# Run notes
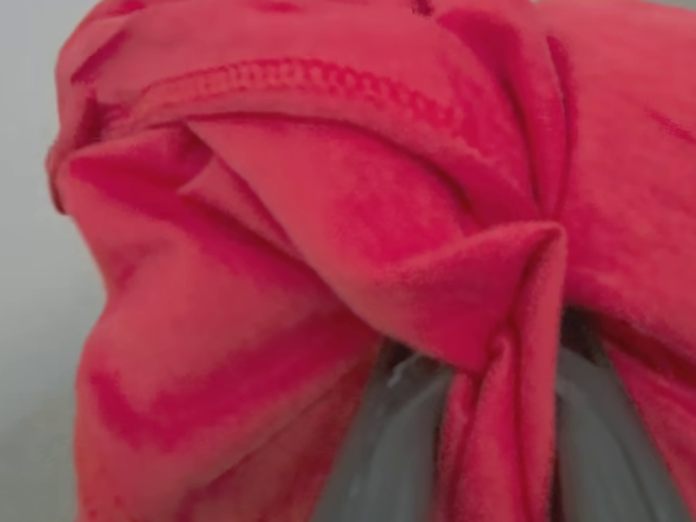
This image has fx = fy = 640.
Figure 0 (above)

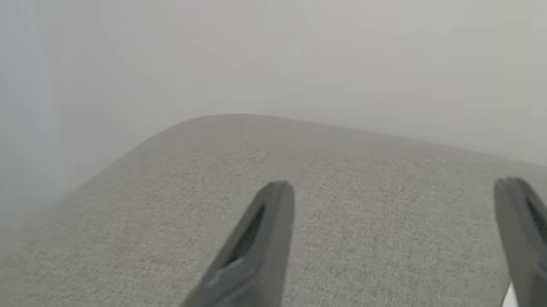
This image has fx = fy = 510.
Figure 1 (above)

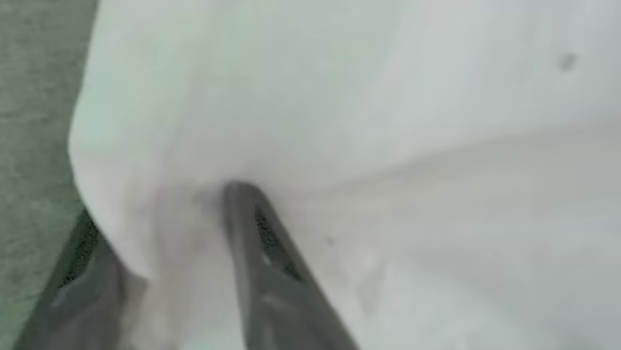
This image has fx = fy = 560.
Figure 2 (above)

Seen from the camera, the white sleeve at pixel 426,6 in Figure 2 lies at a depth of 8.1 centimetres.
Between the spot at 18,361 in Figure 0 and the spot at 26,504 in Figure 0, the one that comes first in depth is the spot at 26,504 in Figure 0.
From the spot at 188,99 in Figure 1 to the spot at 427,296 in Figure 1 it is 52.6 centimetres.
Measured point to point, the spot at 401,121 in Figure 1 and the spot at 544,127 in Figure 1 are 18.6 centimetres apart.
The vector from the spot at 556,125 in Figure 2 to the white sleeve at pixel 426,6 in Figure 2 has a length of 3.0 centimetres.
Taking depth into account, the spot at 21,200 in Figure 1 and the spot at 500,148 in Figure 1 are 73.9 centimetres apart.
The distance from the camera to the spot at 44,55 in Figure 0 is 41.2 centimetres.
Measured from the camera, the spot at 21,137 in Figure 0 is 44.1 centimetres away.
